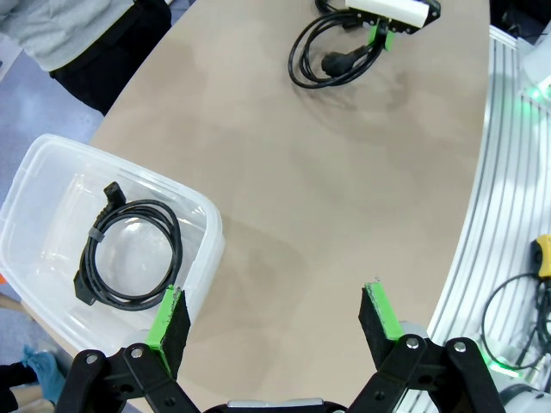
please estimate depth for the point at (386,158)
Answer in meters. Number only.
0.410
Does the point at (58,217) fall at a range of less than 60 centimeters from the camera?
Yes
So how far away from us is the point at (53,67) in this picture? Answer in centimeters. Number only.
53.2
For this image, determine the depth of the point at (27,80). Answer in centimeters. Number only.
187.0
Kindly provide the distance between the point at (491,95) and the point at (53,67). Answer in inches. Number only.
40.2
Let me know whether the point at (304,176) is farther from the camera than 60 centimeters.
No
